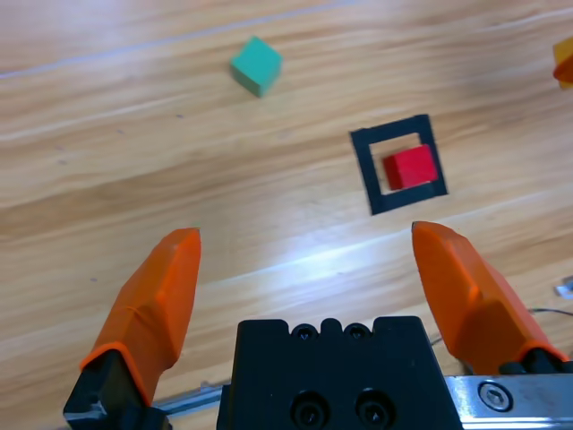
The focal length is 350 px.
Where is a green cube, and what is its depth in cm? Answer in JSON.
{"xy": [255, 67], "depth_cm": 36.9}
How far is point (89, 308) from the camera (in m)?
0.389
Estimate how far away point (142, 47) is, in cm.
40.0
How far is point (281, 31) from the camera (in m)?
0.414
